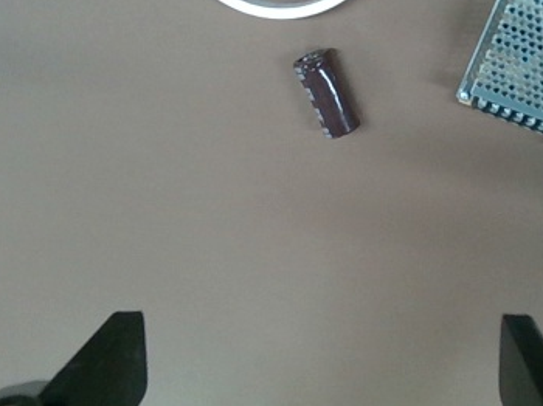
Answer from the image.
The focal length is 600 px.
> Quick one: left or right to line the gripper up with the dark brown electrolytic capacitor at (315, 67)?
Left.
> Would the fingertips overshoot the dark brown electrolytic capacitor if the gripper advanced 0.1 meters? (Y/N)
N.
